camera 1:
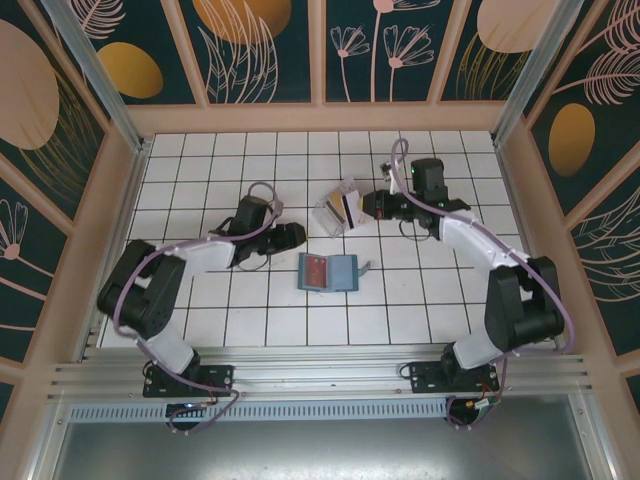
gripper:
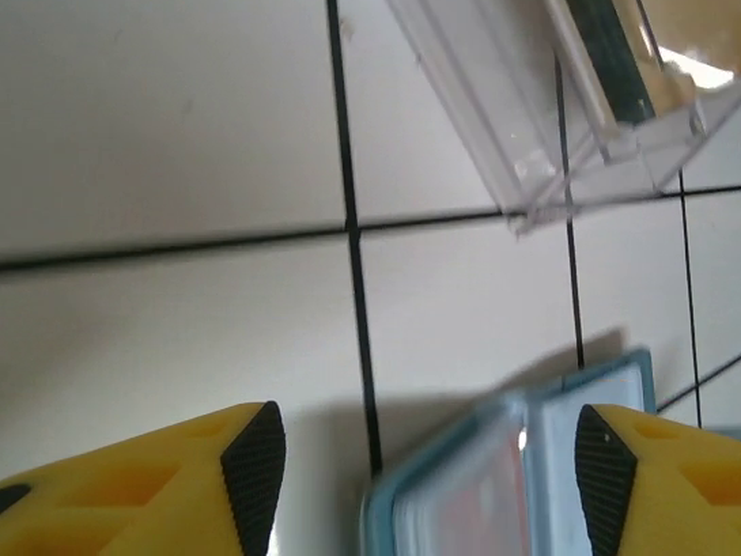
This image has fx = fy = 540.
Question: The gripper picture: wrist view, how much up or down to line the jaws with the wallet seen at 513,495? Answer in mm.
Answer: down: 92

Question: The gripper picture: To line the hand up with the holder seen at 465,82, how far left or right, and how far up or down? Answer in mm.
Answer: right: 12, up: 38

